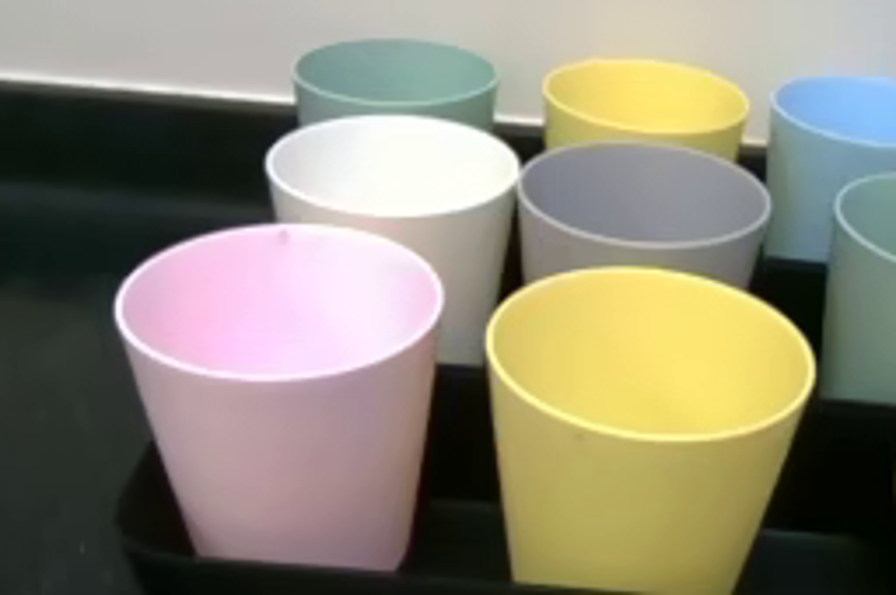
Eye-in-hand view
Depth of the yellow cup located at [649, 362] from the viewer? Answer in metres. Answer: The camera is separated from the yellow cup located at [649, 362] by 0.293 metres.
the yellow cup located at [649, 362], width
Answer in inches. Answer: Measured across, the yellow cup located at [649, 362] comes to 2.5 inches.
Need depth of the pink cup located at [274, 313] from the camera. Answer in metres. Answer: Measured from the camera, the pink cup located at [274, 313] is 0.297 metres away.
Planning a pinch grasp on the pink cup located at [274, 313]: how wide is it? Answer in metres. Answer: To fit around the pink cup located at [274, 313], the fingers should spread 0.065 metres.
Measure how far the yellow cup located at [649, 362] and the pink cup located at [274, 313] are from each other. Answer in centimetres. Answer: The distance from the yellow cup located at [649, 362] to the pink cup located at [274, 313] is 9.8 centimetres.
